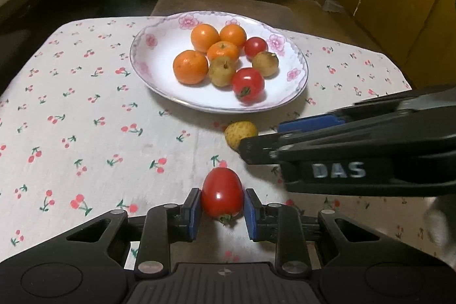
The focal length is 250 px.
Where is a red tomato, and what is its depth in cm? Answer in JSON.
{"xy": [222, 192], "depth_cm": 14.2}
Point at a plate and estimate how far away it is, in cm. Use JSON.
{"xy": [158, 43], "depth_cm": 25.7}
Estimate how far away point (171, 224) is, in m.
0.103
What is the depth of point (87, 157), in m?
0.175
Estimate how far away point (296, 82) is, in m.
0.228
